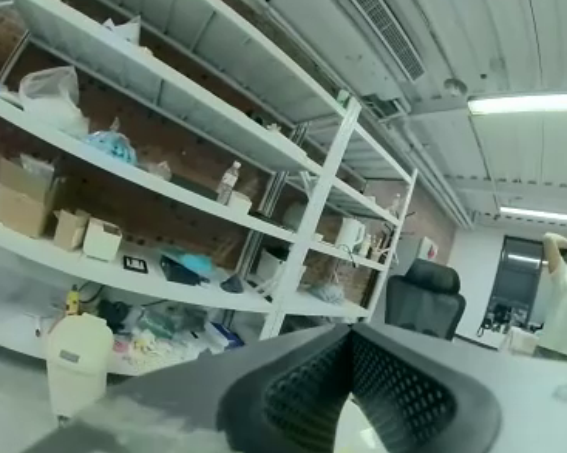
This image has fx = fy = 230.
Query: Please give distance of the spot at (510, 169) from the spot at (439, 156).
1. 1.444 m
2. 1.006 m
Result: 2
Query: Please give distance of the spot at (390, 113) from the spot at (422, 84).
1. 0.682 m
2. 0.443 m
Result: 2
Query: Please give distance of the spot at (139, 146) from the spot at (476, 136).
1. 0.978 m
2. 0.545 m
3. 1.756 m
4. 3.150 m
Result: 4
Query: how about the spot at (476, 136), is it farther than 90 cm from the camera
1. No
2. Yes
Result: 2
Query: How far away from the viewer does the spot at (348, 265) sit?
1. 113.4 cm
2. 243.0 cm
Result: 2
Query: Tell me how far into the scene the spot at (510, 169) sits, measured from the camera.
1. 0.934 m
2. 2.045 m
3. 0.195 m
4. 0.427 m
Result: 2
